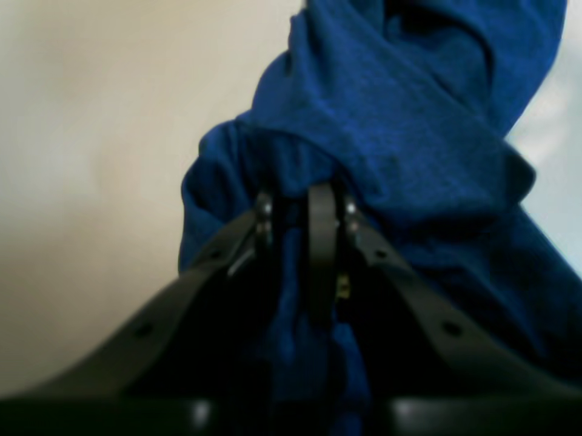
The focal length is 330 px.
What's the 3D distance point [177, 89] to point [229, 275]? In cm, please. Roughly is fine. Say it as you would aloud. fifteen centimetres
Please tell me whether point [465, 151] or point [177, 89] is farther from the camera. point [177, 89]
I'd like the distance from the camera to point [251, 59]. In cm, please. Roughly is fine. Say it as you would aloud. twenty centimetres
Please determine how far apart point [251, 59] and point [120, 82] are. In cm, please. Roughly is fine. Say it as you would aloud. eight centimetres
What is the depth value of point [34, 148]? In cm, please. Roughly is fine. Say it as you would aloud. nineteen centimetres
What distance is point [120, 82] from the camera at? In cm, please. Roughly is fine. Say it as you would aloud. twenty centimetres
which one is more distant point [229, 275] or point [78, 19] point [78, 19]
